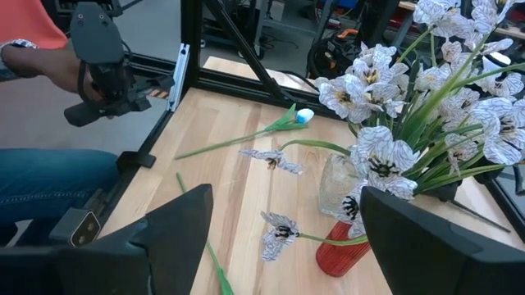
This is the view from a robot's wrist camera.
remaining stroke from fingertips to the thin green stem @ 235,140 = 0.418 m.
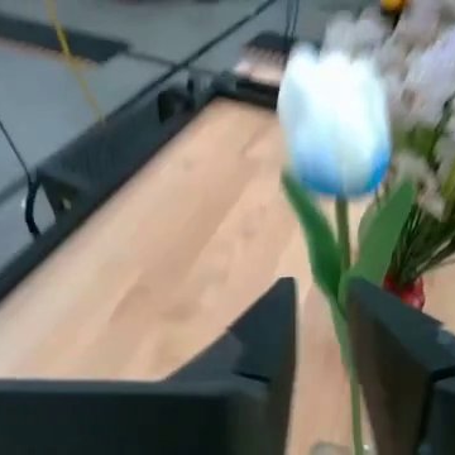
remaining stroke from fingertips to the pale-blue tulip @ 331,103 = 0.036 m.
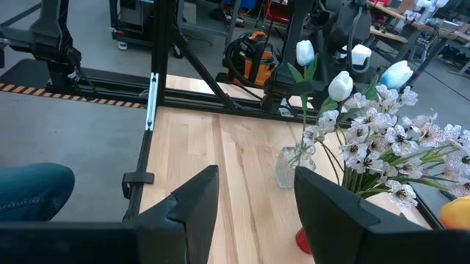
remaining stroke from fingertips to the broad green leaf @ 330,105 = 0.299 m.
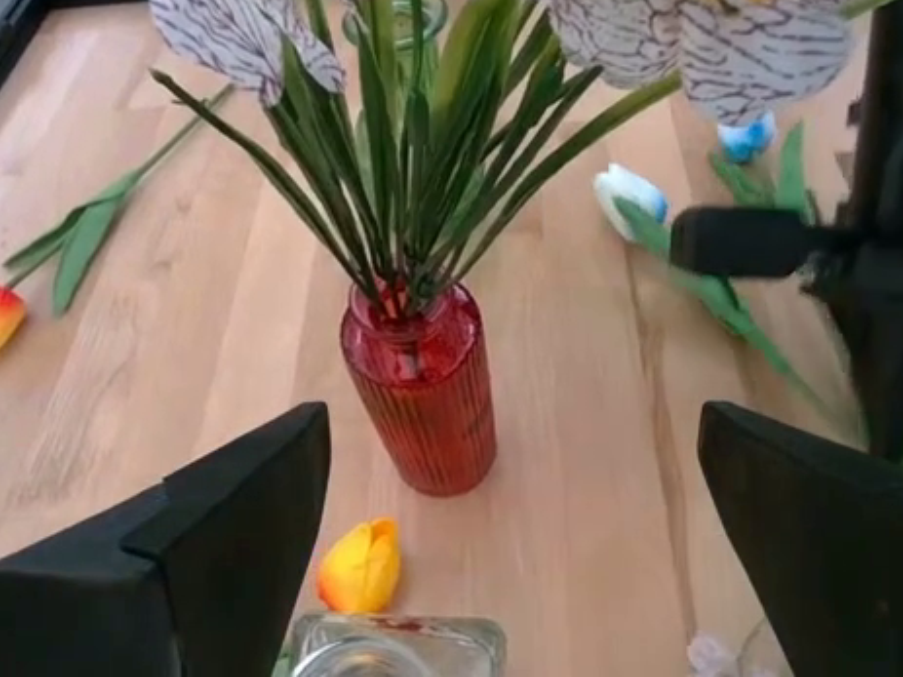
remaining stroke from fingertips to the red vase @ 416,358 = 0.105 m.
